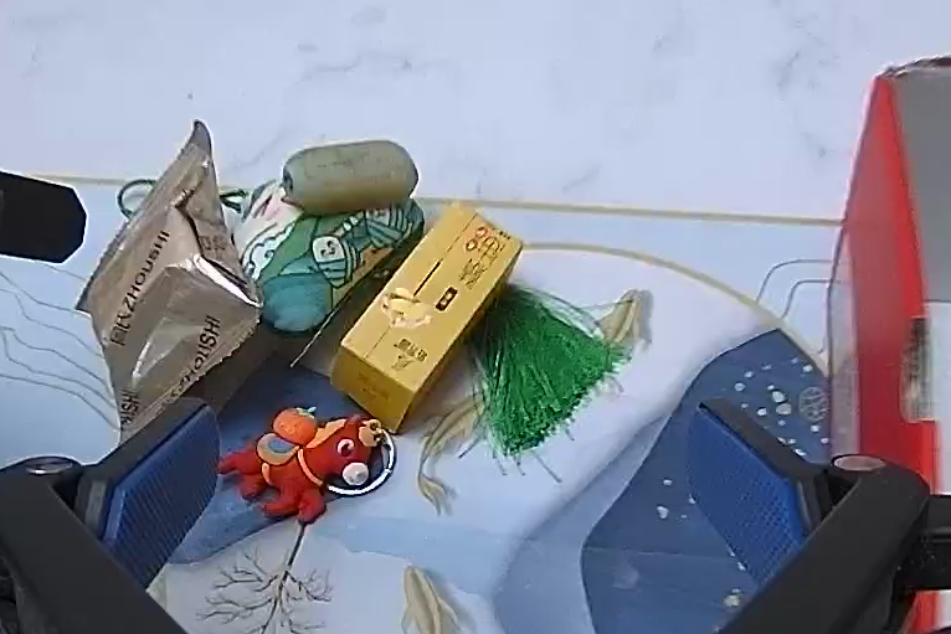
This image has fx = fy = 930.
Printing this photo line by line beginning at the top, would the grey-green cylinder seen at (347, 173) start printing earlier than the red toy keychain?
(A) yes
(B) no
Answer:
A
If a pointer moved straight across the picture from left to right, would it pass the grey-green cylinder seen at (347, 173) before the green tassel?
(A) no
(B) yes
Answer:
B
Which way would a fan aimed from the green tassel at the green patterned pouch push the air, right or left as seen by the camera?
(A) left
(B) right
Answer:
A
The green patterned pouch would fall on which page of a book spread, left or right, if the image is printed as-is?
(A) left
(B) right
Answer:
A
